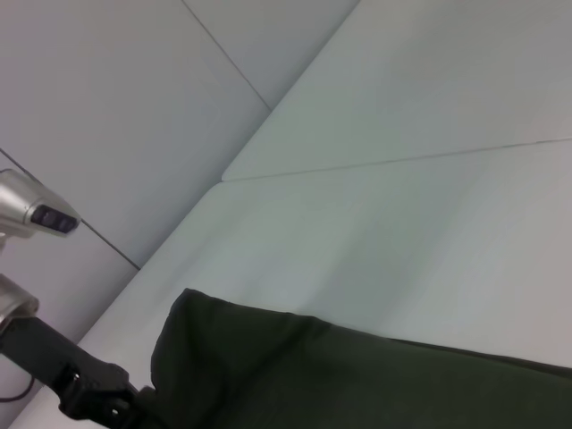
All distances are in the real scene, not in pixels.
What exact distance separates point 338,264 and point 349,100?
0.364 m

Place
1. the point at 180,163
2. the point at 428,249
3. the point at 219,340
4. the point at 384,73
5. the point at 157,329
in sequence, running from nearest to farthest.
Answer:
the point at 428,249 → the point at 219,340 → the point at 157,329 → the point at 384,73 → the point at 180,163

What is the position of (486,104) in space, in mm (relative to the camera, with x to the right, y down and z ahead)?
(205, -118, 572)

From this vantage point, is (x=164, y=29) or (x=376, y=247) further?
(x=164, y=29)

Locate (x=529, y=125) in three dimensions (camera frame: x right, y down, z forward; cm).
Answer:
(21.8, -8.3, 50.0)

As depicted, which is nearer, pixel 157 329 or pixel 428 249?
pixel 428 249

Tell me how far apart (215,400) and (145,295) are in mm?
356

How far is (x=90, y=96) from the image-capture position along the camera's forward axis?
2.778ft

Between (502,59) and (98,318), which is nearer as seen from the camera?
(502,59)

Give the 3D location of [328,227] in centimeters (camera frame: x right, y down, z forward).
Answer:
(4.1, 1.2, 59.9)

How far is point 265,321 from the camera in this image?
0.515 meters

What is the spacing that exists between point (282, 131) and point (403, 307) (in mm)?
537

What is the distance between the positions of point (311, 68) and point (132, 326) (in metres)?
0.600

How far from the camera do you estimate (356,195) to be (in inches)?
23.97

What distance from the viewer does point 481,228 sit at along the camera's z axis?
1.456ft

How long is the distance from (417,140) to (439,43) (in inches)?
8.78

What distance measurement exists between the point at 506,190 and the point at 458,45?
0.329 m

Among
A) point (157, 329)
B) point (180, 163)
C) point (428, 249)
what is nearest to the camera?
point (428, 249)

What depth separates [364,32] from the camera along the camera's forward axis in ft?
3.288

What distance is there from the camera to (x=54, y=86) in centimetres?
81.6

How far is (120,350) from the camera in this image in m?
0.720

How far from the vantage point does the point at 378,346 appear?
40.3 cm

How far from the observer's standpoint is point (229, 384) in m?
0.483
